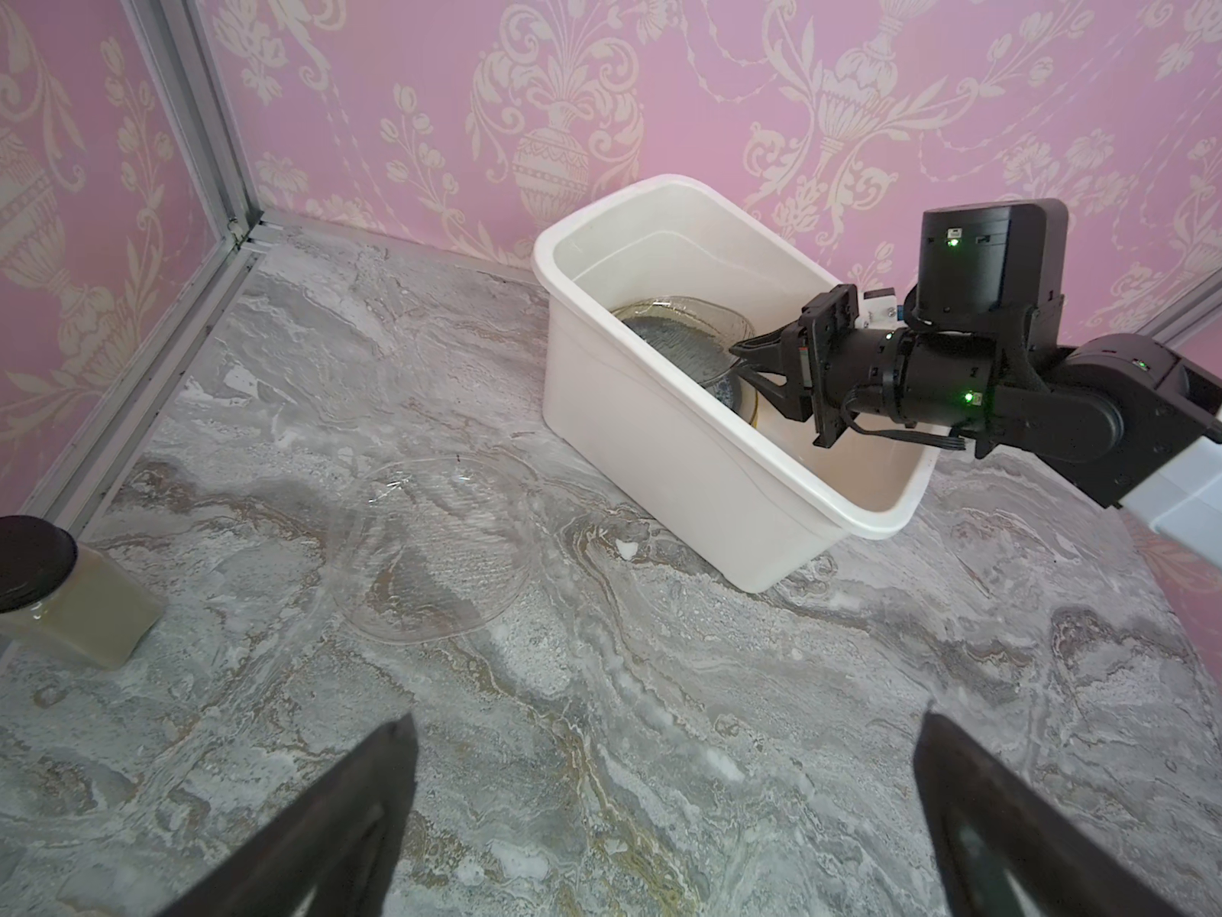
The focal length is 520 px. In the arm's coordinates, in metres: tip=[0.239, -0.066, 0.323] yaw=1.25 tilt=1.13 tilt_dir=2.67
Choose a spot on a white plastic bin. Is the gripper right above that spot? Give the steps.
White plastic bin: pixel (760, 498)
Going straight down, the gripper lands at: (505, 830)
Offset right in the picture ≈ 0.139 m
Offset up in the picture ≈ 0.185 m
Picture right, in the arm's axes = (cos(yaw), sin(yaw)) = (cos(1.25), sin(1.25)) = (0.315, 0.949)
Picture up, in the arm's axes = (-sin(yaw), cos(yaw)) = (-0.949, 0.315)
Move = offset right × picture right + offset up × picture up = 0.139 × (0.315, 0.949) + 0.185 × (-0.949, 0.315) = (-0.132, 0.190) m
Target = tip + move = (0.239, -0.066) + (-0.132, 0.190) = (0.107, 0.124) m
Length of the move = √((-0.132)² + 0.190²) = 0.231 m
Lined up (within 0.02 m)? 0.231 ≥ 0.02, so no
